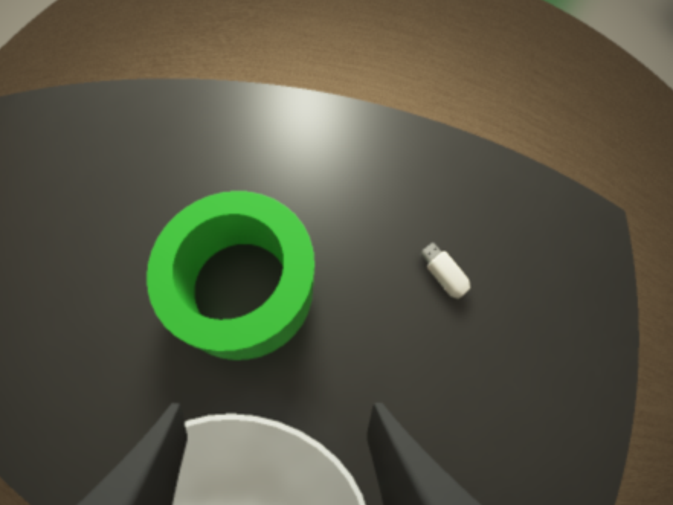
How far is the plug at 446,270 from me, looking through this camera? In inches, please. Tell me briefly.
I'd estimate 10.2 in.
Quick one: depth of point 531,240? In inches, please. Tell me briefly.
Somewhere near 11.6 in.
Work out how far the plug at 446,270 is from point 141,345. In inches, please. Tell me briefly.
Around 9.9 in, point to point.
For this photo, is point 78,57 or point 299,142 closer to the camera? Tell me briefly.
point 299,142
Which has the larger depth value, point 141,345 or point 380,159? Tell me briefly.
The farther one is point 380,159.
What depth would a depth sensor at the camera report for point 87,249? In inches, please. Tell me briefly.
It's about 10.0 in away.
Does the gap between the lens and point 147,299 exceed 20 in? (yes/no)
No
